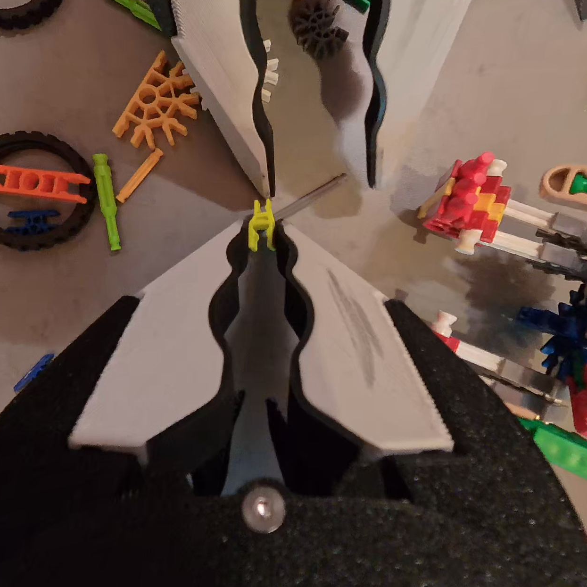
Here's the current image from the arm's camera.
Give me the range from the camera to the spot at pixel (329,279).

The spot at pixel (329,279) sits about 0.104 metres away.

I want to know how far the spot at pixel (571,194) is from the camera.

The spot at pixel (571,194) sits about 0.103 metres away.

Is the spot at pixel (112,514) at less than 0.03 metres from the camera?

nope

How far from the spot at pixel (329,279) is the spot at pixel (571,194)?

roughly 0.066 metres

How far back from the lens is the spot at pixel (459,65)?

About 0.164 metres.

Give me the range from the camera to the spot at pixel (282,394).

0.156 metres, roughly.

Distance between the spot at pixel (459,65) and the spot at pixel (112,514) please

Roughly 0.196 metres in a straight line.

